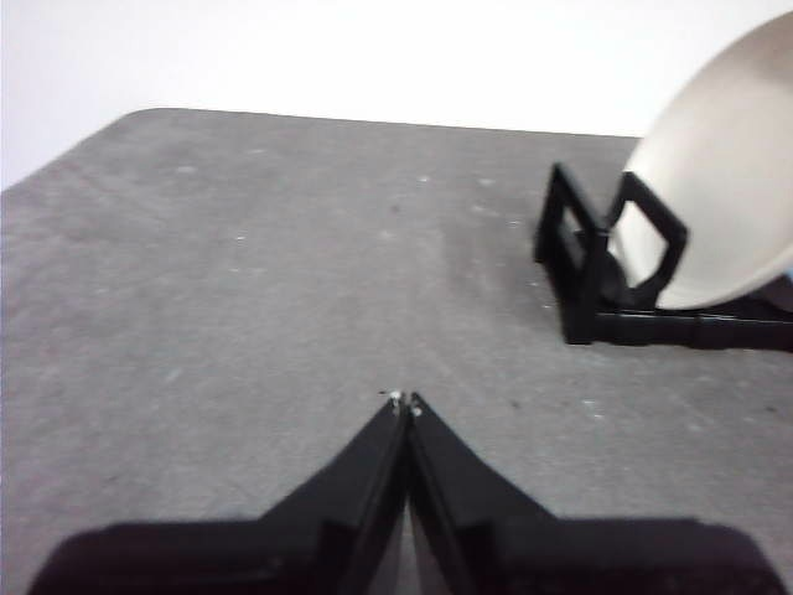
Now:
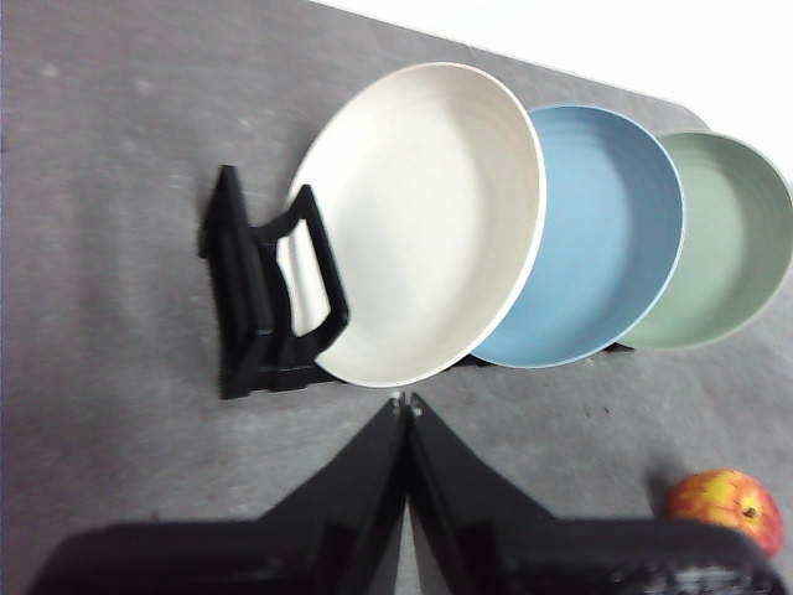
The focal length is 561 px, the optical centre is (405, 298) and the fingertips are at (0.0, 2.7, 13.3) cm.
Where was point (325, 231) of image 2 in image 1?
[654, 192]
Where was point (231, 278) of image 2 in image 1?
[565, 250]
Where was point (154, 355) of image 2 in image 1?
[505, 311]
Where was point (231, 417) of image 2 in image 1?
[576, 353]
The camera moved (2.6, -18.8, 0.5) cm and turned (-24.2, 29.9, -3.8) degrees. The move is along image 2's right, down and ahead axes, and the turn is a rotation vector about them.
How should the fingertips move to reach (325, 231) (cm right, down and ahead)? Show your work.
Match in image 1: (654, 192)
Lens distortion: small
With the camera's turn undone = (654, 192) rotated by (24.2, -29.9, 3.8) degrees = (373, -63)
Parallax in y = -63 - 231 = -294 px
Pixels from centre = -63 - 298 = -361 px
Depth = (focal length * move down - pixels from centre * move ahead) / parallax = (561 * (-18.8) - (-361) * 0.5) / (-294) = (-10546.8 - (-180.5)) / (-294) = -10366.3 / (-294) = 35.3 cm
Right of the camera = (x - centre x) * depth / focal length = (325 - 405) * 35.3 / 561 = -5.0 cm
Down from the camera = (y - centre y) * depth / focal length = (231 - 298) * 35.3 / 561 = -4.2 cm
Offset = (right, down, depth) - fingertips = (-5.0, -4.2, 35.3) - (0.0, 2.7, 13.3) = (-5.0, -6.9, 22.0) cm
Between the fingers? no
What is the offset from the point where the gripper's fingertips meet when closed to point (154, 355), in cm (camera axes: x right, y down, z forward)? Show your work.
Match in image 1: (505, 311)
Lens distortion: small
With the camera's turn undone = (505, 311) rotated by (24.2, -29.9, 3.8) degrees = (202, 47)
Parallax in y = 47 - 355 = -308 px
Pixels from centre = 47 - 298 = -251 px
Depth = (focal length * move down - pixels from centre * move ahead) / parallax = (561 * (-18.8) - (-251) * 0.5) / (-308) = (-10546.8 - (-125.5)) / (-308) = -10421.3 / (-308) = 33.8 cm
Right of the camera = (x - centre x) * depth / focal length = (154 - 405) * 33.8 / 561 = -15.1 cm
Down from the camera = (y - centre y) * depth / focal length = (355 - 298) * 33.8 / 561 = 3.4 cm
Offset = (right, down, depth) - fingertips = (-15.1, 3.4, 33.8) - (0.0, 2.7, 13.3) = (-15.1, 0.7, 20.5) cm
Between the fingers? no
